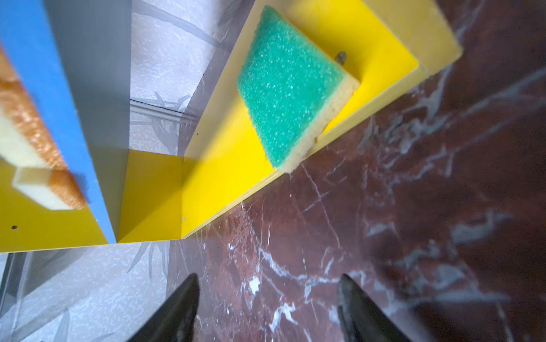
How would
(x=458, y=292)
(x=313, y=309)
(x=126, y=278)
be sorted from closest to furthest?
(x=458, y=292) → (x=313, y=309) → (x=126, y=278)

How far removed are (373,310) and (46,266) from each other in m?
0.81

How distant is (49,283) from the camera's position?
0.53 m

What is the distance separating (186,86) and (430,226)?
2.136ft

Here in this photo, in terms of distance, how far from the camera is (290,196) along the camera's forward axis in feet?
0.54

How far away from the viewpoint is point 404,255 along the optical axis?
0.09 m

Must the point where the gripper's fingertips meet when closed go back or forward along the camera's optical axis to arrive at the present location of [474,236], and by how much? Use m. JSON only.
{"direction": "back", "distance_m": 0.021}

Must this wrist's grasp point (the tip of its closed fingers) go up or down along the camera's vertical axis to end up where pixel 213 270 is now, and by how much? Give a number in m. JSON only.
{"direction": "down", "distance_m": 0.088}

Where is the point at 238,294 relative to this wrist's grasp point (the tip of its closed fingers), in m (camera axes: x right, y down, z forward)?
(-0.030, 0.081, 0.127)

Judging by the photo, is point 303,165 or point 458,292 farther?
point 303,165

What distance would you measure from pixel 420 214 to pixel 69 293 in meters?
0.83

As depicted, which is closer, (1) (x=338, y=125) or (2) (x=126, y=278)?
(1) (x=338, y=125)

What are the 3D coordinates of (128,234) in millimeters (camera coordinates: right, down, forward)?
(-282, 119, 396)

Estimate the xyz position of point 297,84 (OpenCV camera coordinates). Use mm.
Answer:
(20, -52, 121)

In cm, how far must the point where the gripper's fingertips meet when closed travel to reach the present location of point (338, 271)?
5.3

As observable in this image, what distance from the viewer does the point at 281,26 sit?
13.9 cm

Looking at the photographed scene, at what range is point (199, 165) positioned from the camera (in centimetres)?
37.6

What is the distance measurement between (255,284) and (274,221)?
2.67 inches

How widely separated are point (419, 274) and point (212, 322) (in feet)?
0.94

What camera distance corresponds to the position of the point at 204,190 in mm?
334

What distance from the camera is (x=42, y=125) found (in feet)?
0.26

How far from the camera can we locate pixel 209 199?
11.96 inches

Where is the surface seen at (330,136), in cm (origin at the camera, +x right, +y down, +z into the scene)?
(4.3, -2.2, 12.6)

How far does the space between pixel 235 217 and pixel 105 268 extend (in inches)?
24.21

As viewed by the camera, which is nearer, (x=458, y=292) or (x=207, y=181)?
(x=458, y=292)

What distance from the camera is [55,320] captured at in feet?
1.72

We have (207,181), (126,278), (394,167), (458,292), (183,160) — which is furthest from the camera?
(126,278)
